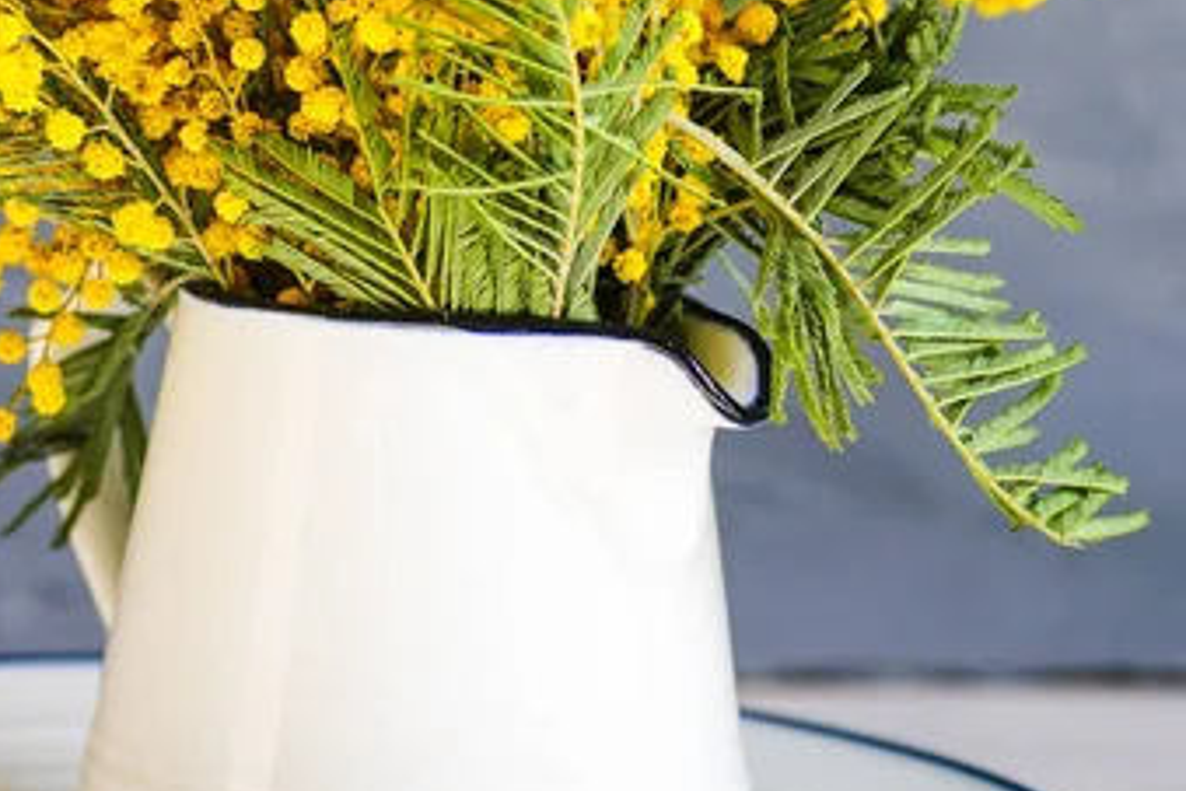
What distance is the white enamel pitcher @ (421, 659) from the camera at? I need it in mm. It's roughly 680 mm from the lens.
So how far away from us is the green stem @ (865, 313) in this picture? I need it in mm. Approximately 701 mm.
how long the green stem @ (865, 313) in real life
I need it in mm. Maybe 90 mm.
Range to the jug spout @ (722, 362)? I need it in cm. The jug spout @ (722, 362) sits about 71.7 cm away.
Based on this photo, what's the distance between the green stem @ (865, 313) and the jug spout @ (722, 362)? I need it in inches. Close to 1.1 in.
